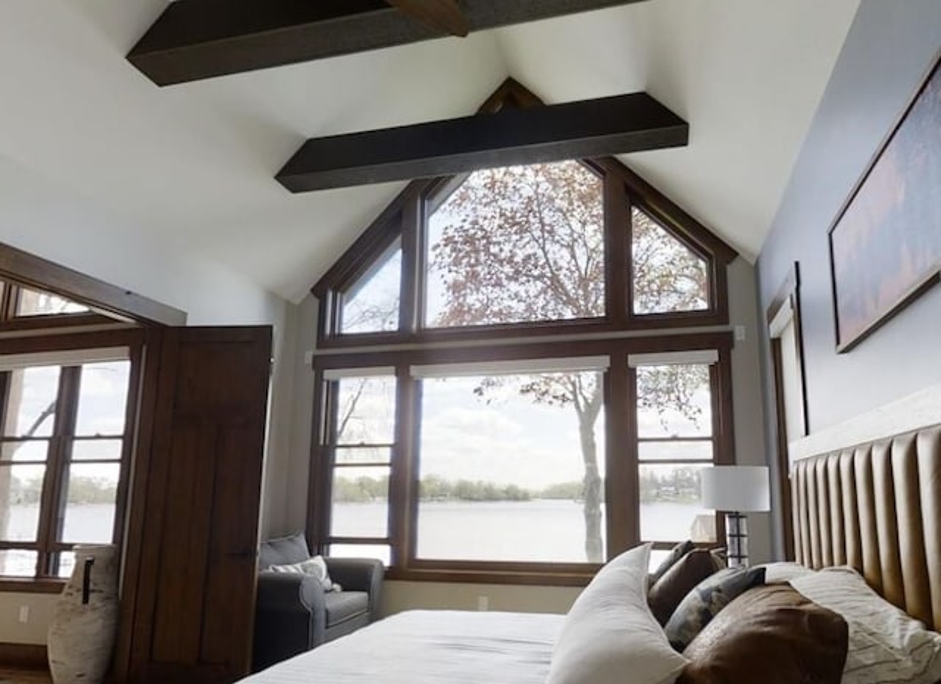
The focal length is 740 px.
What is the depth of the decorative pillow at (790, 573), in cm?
256.8
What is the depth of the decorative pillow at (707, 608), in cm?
200.2
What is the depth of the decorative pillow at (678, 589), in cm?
257.2
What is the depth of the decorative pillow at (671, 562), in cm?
291.8
